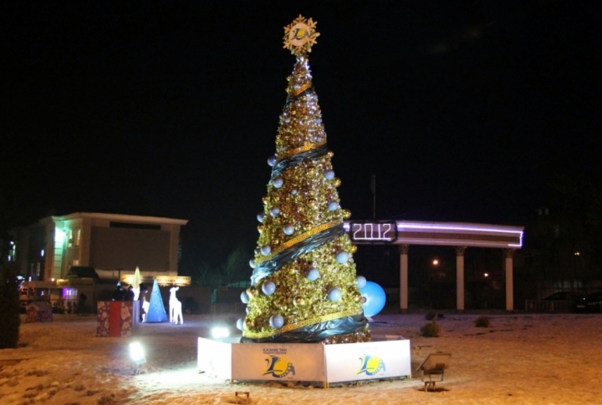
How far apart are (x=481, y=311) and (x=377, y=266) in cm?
1908

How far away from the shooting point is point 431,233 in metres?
36.4

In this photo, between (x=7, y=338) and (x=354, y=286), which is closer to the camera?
(x=354, y=286)

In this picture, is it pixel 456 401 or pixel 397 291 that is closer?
pixel 456 401

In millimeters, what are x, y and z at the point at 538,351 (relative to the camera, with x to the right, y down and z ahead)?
(6232, 3921, 16406)

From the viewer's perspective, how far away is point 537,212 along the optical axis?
6512cm

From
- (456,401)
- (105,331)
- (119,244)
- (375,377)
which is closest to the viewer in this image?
(456,401)

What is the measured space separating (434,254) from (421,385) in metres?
40.7

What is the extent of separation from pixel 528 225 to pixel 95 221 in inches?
1511

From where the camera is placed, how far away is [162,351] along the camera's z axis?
17359 mm

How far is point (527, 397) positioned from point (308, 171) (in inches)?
228

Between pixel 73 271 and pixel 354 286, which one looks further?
pixel 73 271

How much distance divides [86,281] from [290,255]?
32294 millimetres

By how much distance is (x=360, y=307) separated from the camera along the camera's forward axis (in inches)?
496

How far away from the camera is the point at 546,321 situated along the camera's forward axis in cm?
2577

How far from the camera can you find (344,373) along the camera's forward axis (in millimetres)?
11391

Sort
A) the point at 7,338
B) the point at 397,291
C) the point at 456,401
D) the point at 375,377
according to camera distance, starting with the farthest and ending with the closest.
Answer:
the point at 397,291 → the point at 7,338 → the point at 375,377 → the point at 456,401

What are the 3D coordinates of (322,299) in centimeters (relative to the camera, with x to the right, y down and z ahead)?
(41, 187, 1210)

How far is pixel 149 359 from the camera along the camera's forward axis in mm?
15688

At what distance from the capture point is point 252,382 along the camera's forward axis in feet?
38.1

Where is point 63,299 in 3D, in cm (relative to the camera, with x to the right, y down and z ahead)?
(-1433, 584, 3772)

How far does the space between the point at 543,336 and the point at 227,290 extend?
29.6 m

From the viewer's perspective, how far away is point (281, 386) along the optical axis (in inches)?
447
